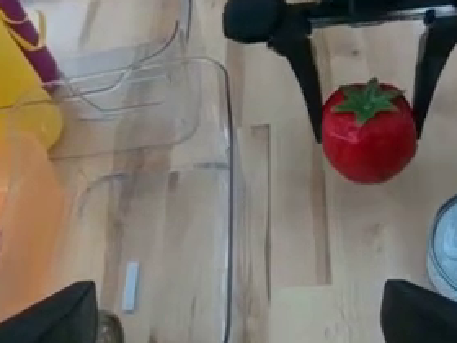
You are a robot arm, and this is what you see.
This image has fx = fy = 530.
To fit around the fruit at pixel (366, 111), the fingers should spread 0.059 meters.
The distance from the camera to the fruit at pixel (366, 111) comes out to 0.342 meters.
